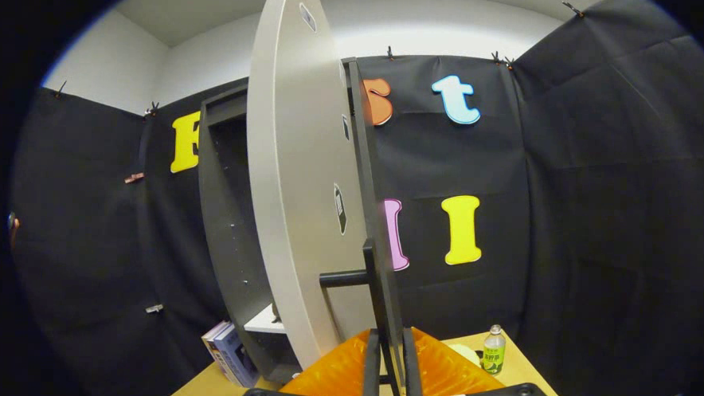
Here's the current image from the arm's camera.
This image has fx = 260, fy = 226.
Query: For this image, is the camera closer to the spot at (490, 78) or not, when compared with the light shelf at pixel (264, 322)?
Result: no
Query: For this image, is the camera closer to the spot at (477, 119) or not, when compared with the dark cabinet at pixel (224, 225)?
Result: no
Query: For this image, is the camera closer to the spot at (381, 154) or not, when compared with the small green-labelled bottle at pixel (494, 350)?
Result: no
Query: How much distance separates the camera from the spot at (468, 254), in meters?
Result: approximately 1.03 m
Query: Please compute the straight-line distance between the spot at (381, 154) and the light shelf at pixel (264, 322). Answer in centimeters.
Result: approximately 82 cm
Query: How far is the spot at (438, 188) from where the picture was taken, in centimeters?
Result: approximately 104 cm
